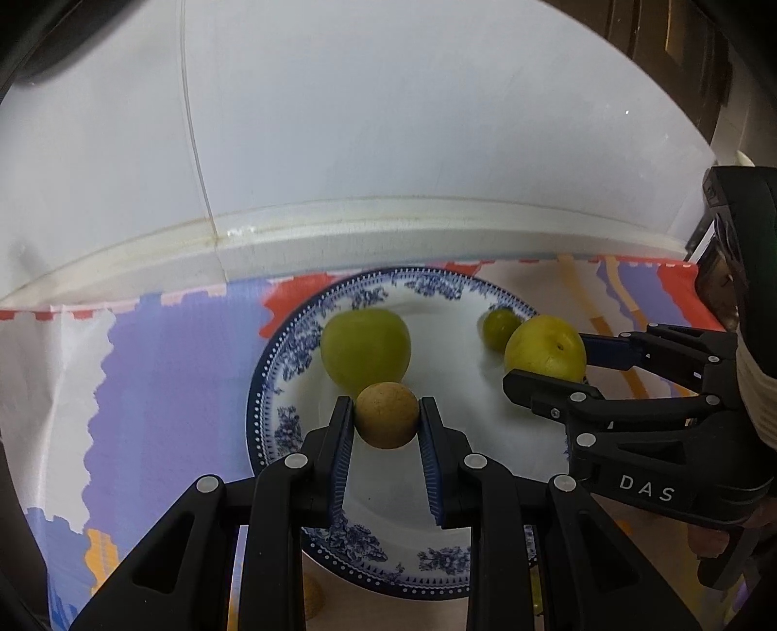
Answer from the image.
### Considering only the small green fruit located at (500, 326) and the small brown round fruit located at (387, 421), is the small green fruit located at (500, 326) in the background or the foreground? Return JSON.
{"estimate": "the background"}

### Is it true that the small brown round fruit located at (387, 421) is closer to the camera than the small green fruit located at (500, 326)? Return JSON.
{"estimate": "yes"}

